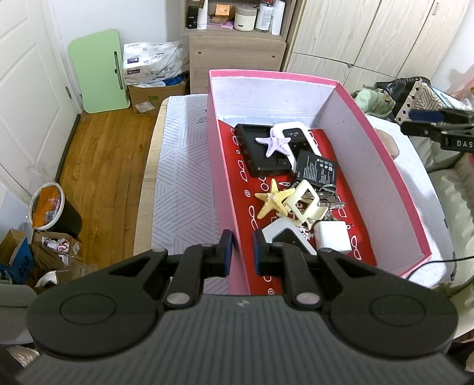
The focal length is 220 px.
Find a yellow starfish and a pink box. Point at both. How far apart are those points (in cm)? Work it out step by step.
Yellow starfish: pixel (272, 198), depth: about 26.7 cm
Pink box: pixel (249, 96), depth: about 31.7 cm
Offset across the image: about 15.0 cm
Depth offset = 31.7 - 26.7 = 5.0 cm
Straight-line distance = sqrt(offset across the image^2 + depth offset^2) = sqrt(15.0^2 + 5.0^2) = 15.8 cm
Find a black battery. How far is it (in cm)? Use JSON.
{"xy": [318, 170], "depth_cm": 31.2}
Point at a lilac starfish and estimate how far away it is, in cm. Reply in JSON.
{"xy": [275, 143], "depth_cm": 31.9}
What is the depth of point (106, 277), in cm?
6.2
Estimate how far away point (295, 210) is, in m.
0.260
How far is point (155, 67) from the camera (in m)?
0.998
